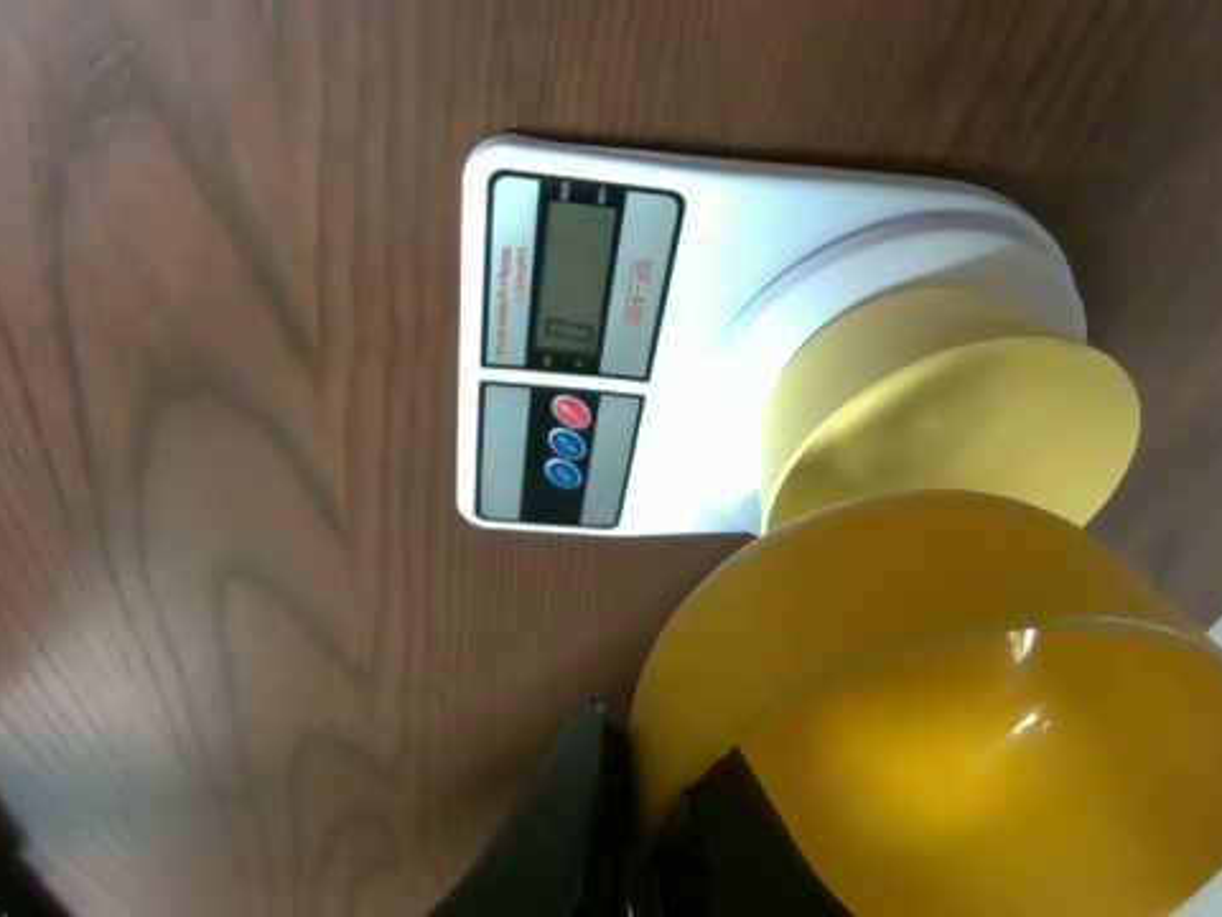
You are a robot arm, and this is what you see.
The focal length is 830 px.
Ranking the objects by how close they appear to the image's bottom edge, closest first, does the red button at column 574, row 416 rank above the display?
yes
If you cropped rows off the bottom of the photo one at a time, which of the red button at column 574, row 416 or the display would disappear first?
the red button
